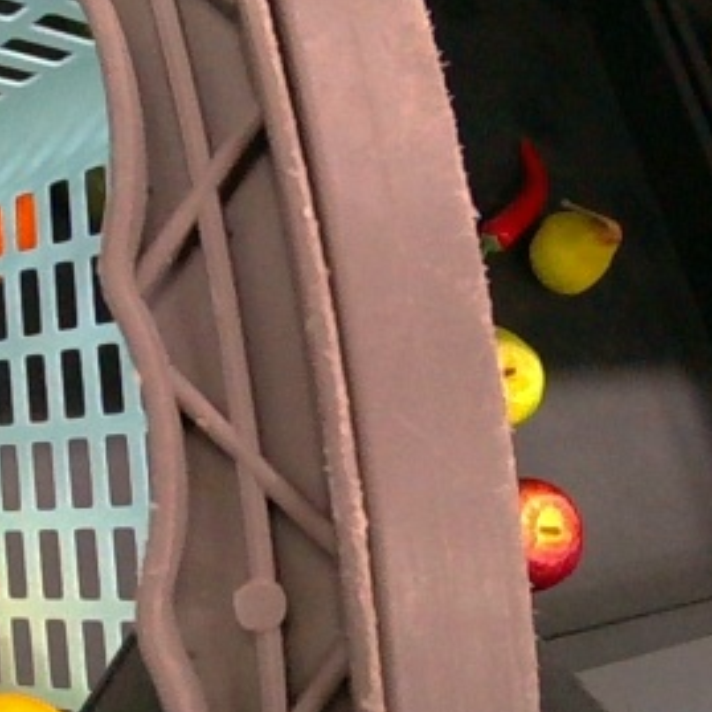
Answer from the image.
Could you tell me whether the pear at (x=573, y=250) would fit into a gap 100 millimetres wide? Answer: yep
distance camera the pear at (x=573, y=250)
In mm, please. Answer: roughly 913 millimetres
